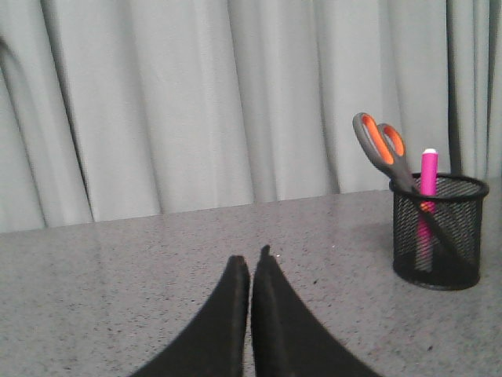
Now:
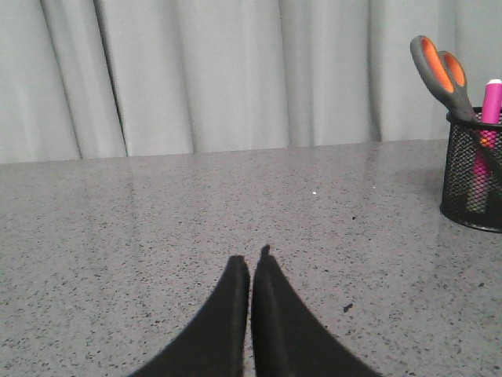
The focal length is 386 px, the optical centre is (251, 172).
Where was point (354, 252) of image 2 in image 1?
hidden
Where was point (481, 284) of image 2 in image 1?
[430, 348]
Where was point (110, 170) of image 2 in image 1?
[76, 239]
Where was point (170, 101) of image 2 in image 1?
[136, 166]
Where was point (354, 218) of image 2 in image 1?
[315, 283]
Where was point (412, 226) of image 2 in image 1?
[369, 288]
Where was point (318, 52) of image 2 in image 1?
[275, 115]
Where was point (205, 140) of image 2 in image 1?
[172, 201]
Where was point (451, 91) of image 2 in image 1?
[391, 162]
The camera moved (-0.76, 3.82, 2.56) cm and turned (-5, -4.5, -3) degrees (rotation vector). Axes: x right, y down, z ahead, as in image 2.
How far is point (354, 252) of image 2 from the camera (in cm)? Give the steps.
Match in image 1: hidden, so can't triangulate
Depth ≈ 32.3 cm
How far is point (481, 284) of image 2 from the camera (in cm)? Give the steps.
Match in image 1: (430, 348)
Lens distortion: small
Corrected for the turn = (430, 348) rotated by (5, 4.5, 3) degrees = (452, 324)
Shift in y = 324 - 284 = 40 px
Pixels from centre = 324 - 172 = 152 px
Depth = (focal length * move down - pixels from centre * move ahead) / shift = (386 * 3.82 - 152 * 2.56) / 40 = (1474.52 - 389.12) / 40 = 1085.4 / 40 = 27.1 cm
